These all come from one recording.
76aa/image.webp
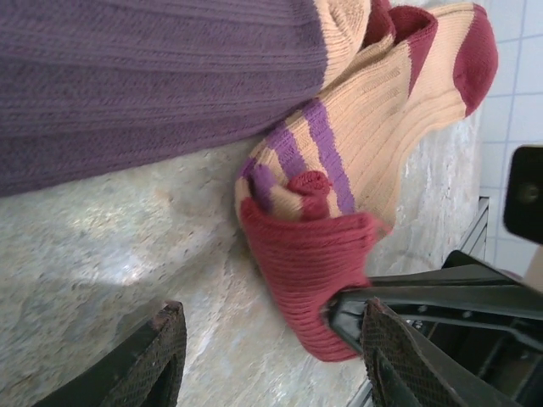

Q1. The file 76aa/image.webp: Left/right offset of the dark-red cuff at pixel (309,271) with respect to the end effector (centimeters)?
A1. 1.1 right

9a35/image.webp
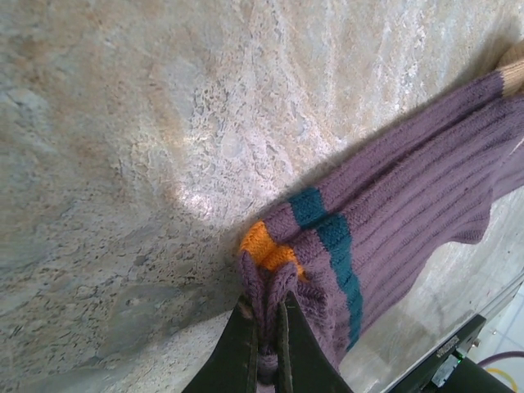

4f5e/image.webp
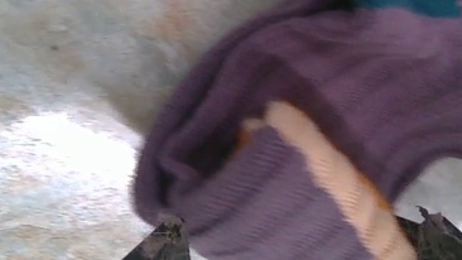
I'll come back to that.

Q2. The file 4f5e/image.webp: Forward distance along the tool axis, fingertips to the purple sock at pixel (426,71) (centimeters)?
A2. 5.0

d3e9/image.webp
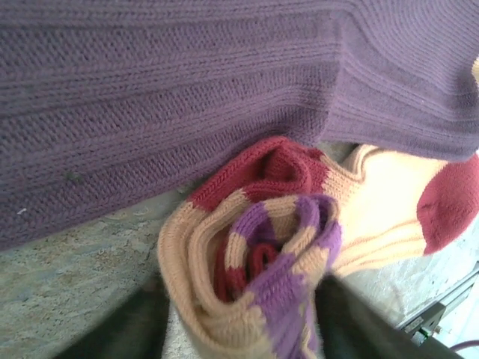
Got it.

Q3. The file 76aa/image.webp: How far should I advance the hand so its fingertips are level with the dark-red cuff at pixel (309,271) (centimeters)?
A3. 1.6

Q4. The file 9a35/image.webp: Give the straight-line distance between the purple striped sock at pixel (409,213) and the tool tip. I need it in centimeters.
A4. 7.1

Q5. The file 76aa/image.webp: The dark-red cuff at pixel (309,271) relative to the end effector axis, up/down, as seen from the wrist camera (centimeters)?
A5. 0.4 up

